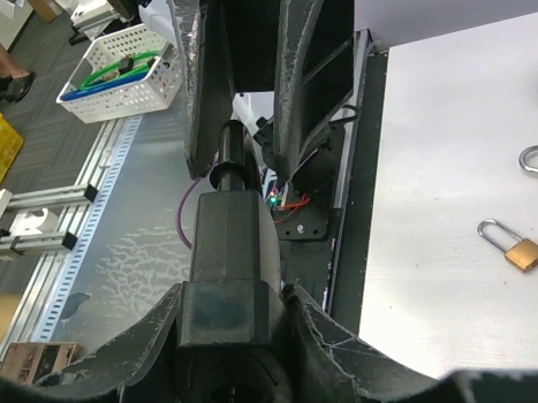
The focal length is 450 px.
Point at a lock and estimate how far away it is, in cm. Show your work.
Position in the image: (524, 253)
Edge pixels: (480, 222), (537, 263)
Span in the image = √((537 - 480)² + (263 - 222)²) = 70 px
Actual span ≈ 7.5 cm
Distance = focal length × actual span / span in the image = 450 × 7.5 / 70 = 48.2 cm
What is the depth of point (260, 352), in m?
0.090
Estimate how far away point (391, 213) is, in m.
0.570
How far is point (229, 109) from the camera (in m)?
0.194
